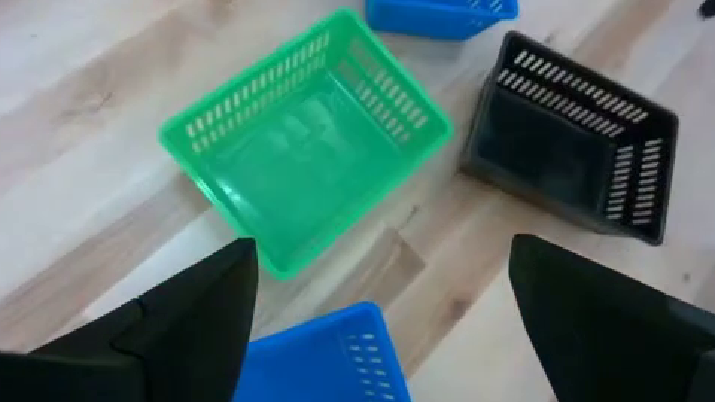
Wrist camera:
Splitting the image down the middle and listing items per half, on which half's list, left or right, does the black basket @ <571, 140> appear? Right
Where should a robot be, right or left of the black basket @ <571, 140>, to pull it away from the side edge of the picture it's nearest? Left
